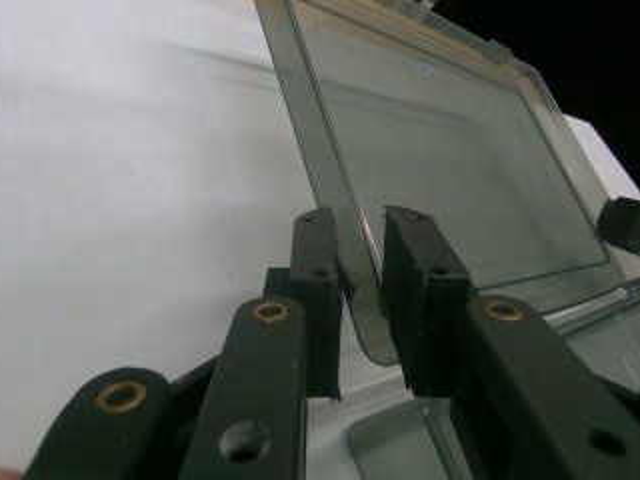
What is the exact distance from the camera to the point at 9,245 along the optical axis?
0.092 m

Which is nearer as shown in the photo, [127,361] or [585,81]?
[127,361]

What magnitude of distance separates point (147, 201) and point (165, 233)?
0.41 inches

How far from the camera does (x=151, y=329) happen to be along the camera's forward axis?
10.0 cm

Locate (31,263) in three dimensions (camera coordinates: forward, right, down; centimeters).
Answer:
(9.2, -6.3, 0.5)

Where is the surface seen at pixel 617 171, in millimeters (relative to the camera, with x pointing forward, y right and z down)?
(425, 290, -67)

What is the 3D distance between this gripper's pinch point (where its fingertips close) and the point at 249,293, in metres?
0.032

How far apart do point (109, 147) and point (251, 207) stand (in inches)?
1.71

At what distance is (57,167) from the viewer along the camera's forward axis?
107 millimetres

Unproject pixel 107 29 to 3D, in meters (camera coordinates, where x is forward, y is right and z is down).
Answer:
(0.140, -0.070, -0.069)

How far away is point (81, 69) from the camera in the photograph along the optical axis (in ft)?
0.415

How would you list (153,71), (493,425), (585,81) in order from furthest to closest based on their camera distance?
1. (585,81)
2. (153,71)
3. (493,425)

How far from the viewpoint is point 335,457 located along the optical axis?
109mm

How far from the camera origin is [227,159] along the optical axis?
0.463ft

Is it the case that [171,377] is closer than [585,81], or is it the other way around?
[171,377]

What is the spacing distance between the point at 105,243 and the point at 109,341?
2.5 centimetres

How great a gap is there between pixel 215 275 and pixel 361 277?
0.041 meters

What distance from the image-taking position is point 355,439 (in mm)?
112

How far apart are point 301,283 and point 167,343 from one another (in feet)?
0.138

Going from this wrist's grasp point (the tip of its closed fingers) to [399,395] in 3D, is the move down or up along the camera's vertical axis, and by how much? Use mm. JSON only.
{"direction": "down", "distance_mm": 41}

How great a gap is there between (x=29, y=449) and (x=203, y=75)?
12.5 cm

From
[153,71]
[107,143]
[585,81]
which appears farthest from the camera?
[585,81]

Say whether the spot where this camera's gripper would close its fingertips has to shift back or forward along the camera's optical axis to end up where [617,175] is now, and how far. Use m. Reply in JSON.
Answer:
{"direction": "forward", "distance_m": 0.308}

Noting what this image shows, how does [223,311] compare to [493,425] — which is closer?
[493,425]

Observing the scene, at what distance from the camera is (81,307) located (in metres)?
0.094

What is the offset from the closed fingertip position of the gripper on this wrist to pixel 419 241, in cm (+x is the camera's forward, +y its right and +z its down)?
(-2.5, 1.1, -0.2)

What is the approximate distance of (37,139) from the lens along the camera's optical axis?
0.108 m
